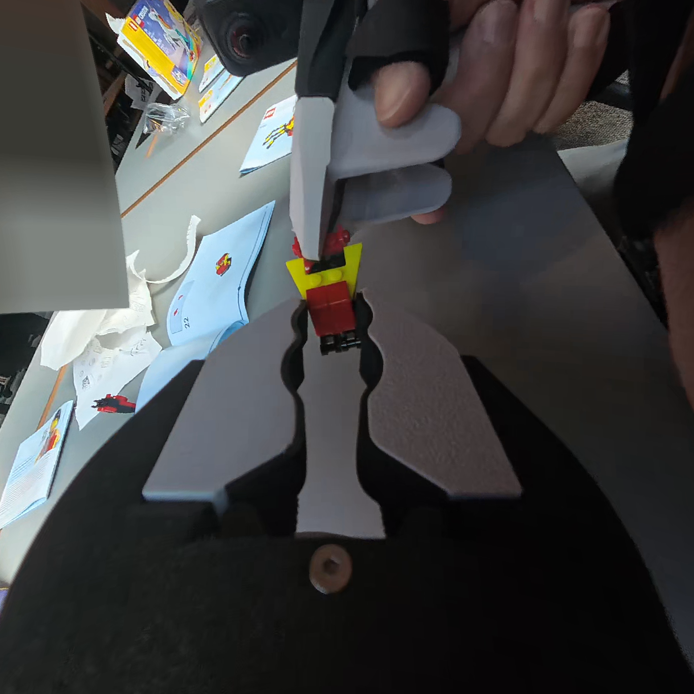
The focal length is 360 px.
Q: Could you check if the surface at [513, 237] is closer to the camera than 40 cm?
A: yes
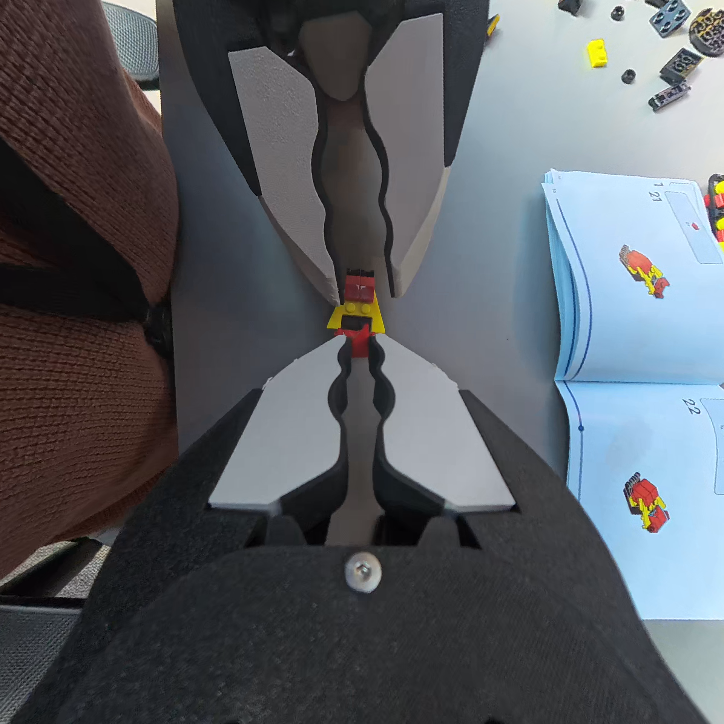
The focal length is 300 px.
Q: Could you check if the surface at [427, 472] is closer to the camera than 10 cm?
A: yes
